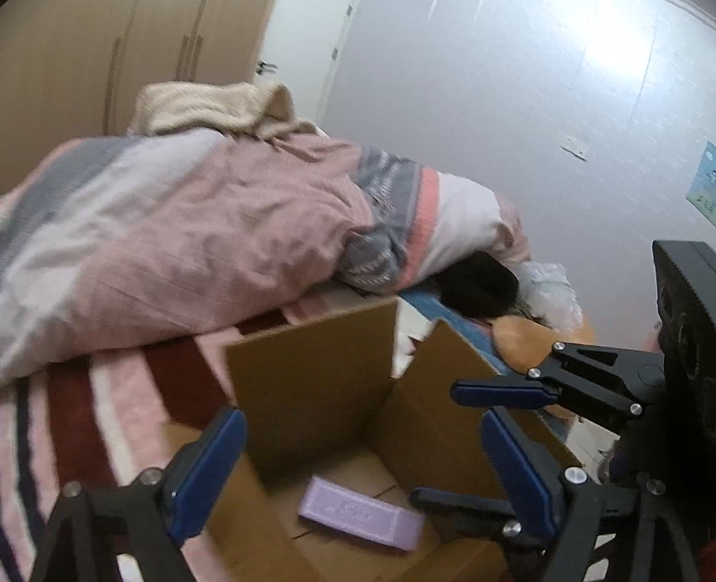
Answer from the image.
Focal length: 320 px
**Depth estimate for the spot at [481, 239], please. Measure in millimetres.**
583 mm

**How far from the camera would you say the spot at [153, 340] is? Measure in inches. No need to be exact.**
13 in

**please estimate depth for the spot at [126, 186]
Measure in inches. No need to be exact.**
15 in

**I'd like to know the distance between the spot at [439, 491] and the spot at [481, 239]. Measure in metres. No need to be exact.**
0.54 m

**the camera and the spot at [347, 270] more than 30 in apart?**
no

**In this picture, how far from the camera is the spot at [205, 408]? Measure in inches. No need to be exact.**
12 in

